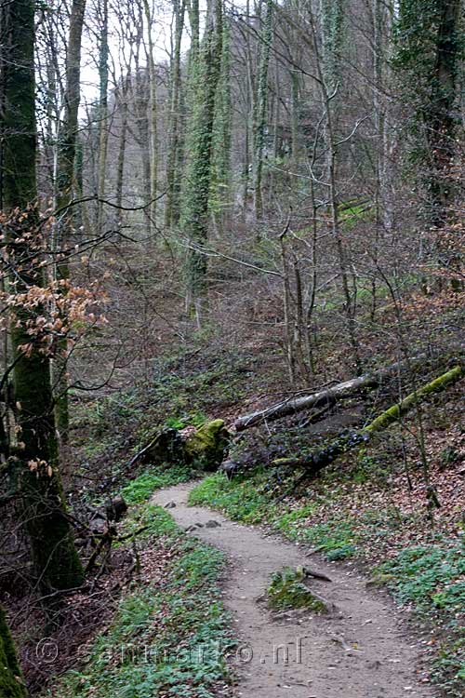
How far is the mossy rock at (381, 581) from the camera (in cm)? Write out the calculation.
Edges: (367, 580), (392, 580)
Physical span ≈ 29.3 cm
Apparent span = 392 - 367 = 25 px
Focal length ≈ 660 px
Depth = focal length × physical span / apparent span = 660 × 29.3 / 25 = 773.5 cm
